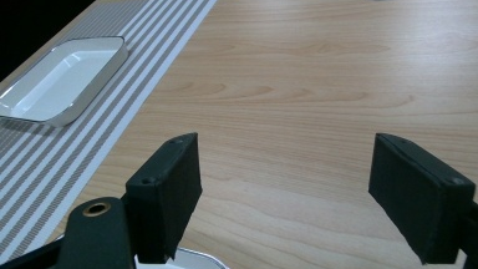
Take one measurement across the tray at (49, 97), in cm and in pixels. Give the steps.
True span ≈ 16.7 cm
Edge pixels: (22, 119), (118, 37)
Span in pixels = sqrt((118 - 22)^2 + (119 - 37)^2) = 126 px
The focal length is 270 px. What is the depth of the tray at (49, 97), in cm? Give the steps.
Distance from the camera = focal length * true span / span in pixels = 270 * 16.7 / 126 = 35.8 cm
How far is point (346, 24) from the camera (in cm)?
27.5
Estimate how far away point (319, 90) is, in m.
0.234
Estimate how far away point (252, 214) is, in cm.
18.4
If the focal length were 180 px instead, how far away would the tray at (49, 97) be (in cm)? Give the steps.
Distance from the camera = focal length * true span / span in pixels = 180 * 16.7 / 126 = 23.9 cm
